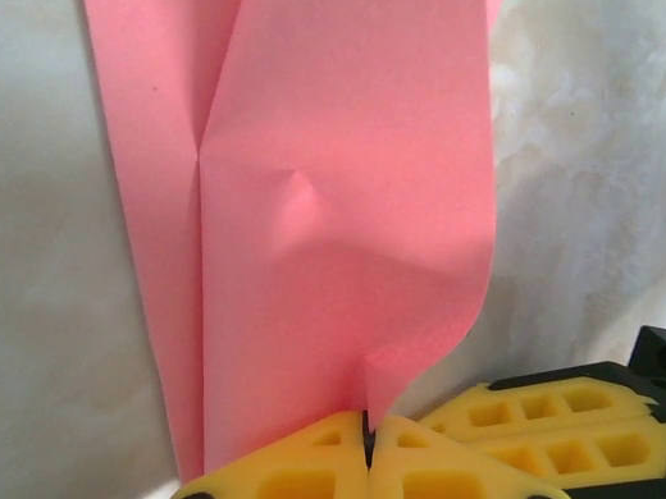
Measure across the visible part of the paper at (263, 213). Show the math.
True span ≈ 6.5 cm
Edges: (126, 213), (492, 213)
Span in the image = 492 - 126 = 366 px
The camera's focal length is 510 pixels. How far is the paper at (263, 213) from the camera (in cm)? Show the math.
Distance = focal length × true span / span in the image = 510 × 6.5 / 366 = 9.1 cm
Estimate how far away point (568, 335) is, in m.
0.180
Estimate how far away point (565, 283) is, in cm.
16.9
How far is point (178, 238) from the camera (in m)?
0.079
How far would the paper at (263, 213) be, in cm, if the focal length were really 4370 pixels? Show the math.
Distance = focal length × true span / span in the image = 4370 × 6.5 / 366 = 77.6 cm
